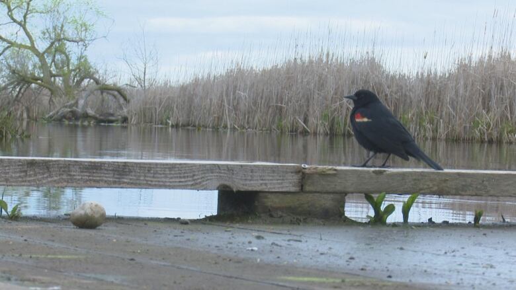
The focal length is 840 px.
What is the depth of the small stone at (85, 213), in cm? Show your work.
Edges: (69, 215), (106, 215)
True span ≈ 20.8 cm
Span in the image = 106 - 69 = 37 px
Distance from the camera = focal length × true span / span in the image = 840 × 20.8 / 37 = 472.2 cm
